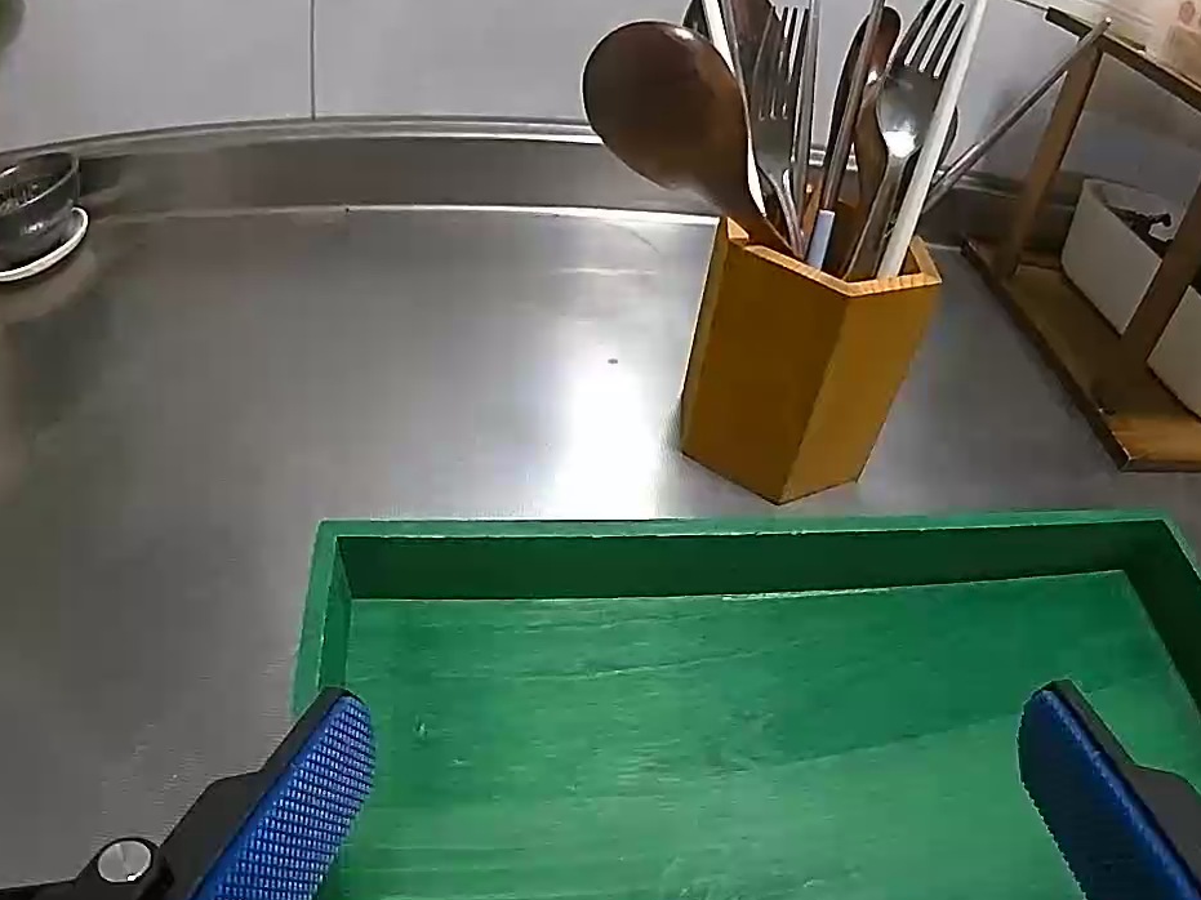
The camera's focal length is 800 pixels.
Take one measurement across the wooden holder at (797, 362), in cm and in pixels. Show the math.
True size: about 8.2 cm
Opposite edges: (694, 338), (901, 382)
Size in the image = sqrt((901 - 694)^2 + (382 - 338)^2) = 212 px
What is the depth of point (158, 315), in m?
0.34
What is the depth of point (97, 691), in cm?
19.9
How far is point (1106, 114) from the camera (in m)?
0.50
